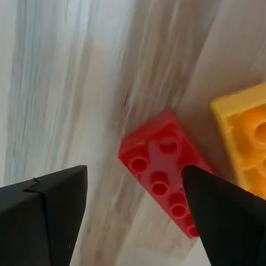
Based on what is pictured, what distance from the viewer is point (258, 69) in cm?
11.0

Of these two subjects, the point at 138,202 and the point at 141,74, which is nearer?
the point at 141,74

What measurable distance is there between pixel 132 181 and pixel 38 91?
0.070m

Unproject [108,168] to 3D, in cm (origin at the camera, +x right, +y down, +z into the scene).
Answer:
(-1.4, 2.0, 13.4)

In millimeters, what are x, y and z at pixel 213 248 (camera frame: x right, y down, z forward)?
(27, 40, 84)

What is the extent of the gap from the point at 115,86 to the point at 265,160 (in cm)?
7.4

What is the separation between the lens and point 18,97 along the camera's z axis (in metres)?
0.120

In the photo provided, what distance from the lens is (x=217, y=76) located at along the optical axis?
11.2cm

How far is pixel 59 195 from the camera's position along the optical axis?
0.074 meters

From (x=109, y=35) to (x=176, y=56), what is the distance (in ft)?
0.103

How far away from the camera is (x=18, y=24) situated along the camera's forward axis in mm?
106

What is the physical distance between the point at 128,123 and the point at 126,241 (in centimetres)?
8.2

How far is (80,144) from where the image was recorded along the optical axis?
129mm

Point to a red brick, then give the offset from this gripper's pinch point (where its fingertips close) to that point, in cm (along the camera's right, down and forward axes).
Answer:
(163, 181), offset (1.2, 0.2, 0.3)

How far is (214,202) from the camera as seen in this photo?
3.23 inches

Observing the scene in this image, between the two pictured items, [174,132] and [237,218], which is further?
[174,132]

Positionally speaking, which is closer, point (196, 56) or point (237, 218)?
point (237, 218)

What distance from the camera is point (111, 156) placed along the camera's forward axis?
0.429ft
